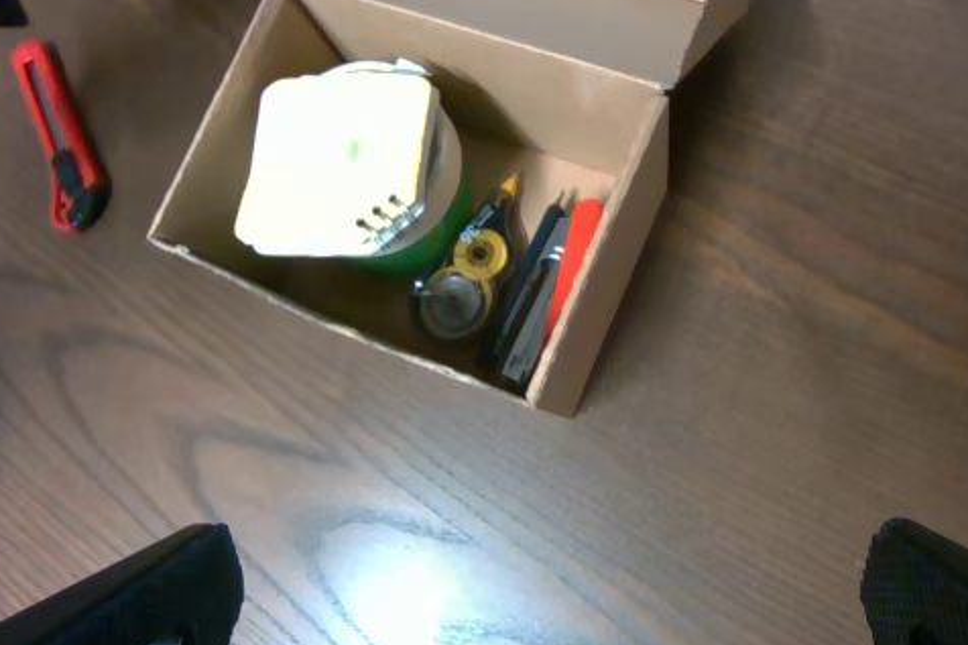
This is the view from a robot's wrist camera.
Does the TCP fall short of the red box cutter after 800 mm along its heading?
No.
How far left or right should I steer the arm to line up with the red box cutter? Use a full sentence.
In the left-right direction, the red box cutter is displaced from the claw by 294 mm to the left.
